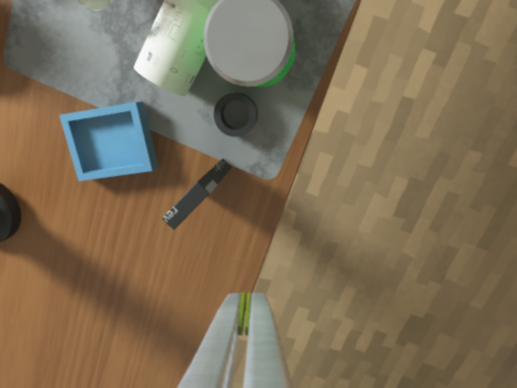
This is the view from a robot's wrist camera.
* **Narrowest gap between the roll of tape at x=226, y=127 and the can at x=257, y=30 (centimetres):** 1
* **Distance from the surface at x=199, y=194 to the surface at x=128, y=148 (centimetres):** 16
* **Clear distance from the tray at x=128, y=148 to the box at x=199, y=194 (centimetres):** 5
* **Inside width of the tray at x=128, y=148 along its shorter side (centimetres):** 6
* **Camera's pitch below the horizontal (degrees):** 73
